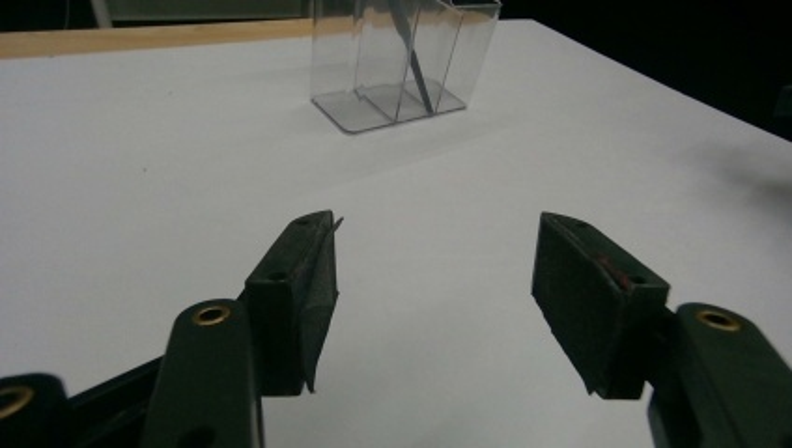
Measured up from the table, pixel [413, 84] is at 32 mm.
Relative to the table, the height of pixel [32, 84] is 0 mm.
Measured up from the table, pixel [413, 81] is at 35 mm.
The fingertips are 75 mm off the table.
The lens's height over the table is 154 mm.
